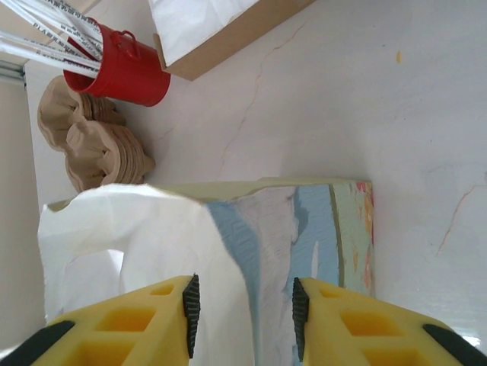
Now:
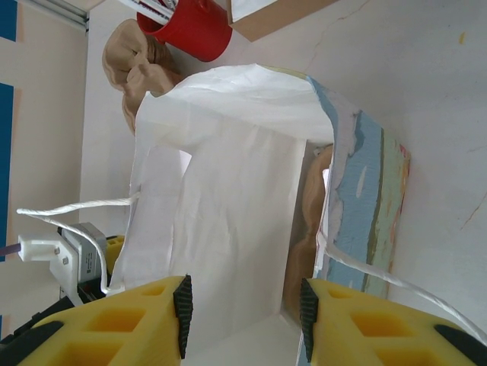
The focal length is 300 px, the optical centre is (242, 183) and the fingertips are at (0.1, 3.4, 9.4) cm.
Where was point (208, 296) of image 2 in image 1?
out of view
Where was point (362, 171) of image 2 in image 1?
[314, 248]
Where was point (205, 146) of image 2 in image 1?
[140, 232]
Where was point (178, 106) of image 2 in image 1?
[93, 204]
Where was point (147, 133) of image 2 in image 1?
[57, 249]
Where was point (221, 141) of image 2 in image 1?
[160, 219]
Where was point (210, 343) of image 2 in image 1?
out of view
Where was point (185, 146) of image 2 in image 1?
[115, 240]
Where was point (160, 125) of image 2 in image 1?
[75, 232]
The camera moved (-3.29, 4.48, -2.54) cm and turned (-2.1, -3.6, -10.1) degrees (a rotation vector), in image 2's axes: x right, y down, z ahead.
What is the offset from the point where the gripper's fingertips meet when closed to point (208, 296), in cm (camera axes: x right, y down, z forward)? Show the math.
In image 1: out of view, so can't triangulate
Estimated depth: about 27.6 cm
Right of the camera = (x - centre x) * depth / focal length = (208 - 242) * 27.6 / 300 = -3.1 cm
Down from the camera = (y - centre y) * depth / focal length = (296 - 183) * 27.6 / 300 = 10.4 cm
From the fingertips = (right, down, depth) - fingertips = (-3.1, 10.4, 27.6) - (0.1, 3.4, 9.4) = (-3.2, 7.0, 18.2) cm
Between the fingers? no
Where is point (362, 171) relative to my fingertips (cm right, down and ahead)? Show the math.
In image 1: (314, 248)
Lens distortion: small
Without the rotation = (314, 248) rotated by (2.1, 3.6, 10.1) degrees = (322, 251)
Parallax in y = 251 - 171 = 80 px
Pixels from centre = 251 - 183 = 68 px
Depth = (focal length * move down - pixels from centre * move ahead) / parallax = (300 * 4.48 - 68 * (-2.54)) / 80 = (1344 - (-172.72)) / 80 = 1516.72 / 80 = 19.0 cm
Right of the camera = (x - centre x) * depth / focal length = (362 - 242) * 19.0 / 300 = 7.6 cm
Down from the camera = (y - centre y) * depth / focal length = (171 - 183) * 19.0 / 300 = -0.8 cm
From the fingertips = (right, down, depth) - fingertips = (7.6, -0.8, 19.0) - (0.1, 3.4, 9.4) = (7.5, -4.2, 9.6) cm
Between the fingers? no
